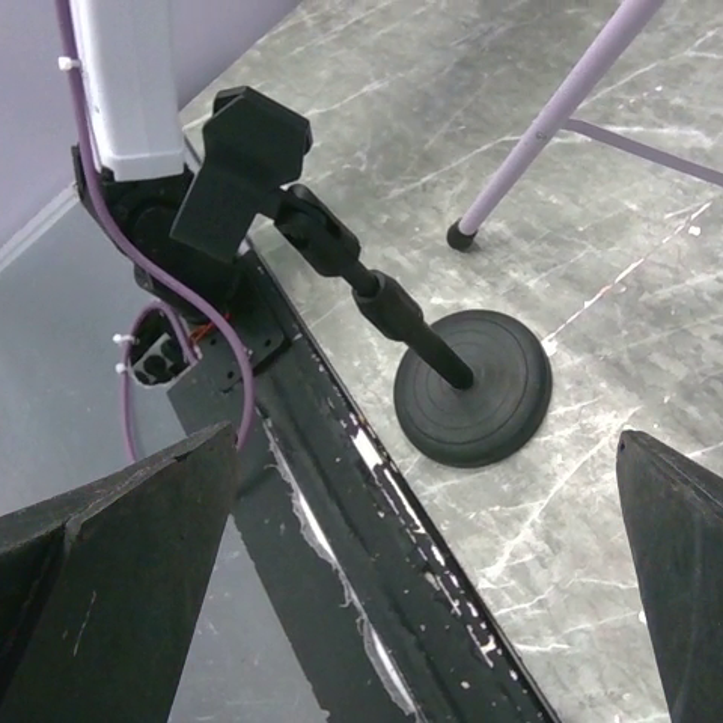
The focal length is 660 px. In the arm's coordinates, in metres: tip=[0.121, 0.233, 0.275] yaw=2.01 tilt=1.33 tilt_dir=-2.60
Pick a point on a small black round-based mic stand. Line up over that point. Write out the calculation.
Small black round-based mic stand: at (472, 387)
Going straight down, the gripper lands at: (619, 574)
Offset right in the image ≈ -0.080 m
Offset up in the image ≈ 0.119 m
Image right, in the arm's axes = (cos(yaw), sin(yaw)) = (cos(2.01), sin(2.01)) = (-0.425, 0.905)
Image up, in the arm's axes = (-sin(yaw), cos(yaw)) = (-0.905, -0.425)
Move = offset right * image right + offset up * image up = -0.080 * (-0.425, 0.905) + 0.119 * (-0.905, -0.425) = (-0.074, -0.123) m
New position = tip + move = (0.121, 0.233) + (-0.074, -0.123) = (0.047, 0.110) m
Length of the move = sqrt((-0.074)^2 + (-0.123)^2) = 0.144 m
Lined up to begin with (within 0.02 m)? 0.144 >= 0.02, so no
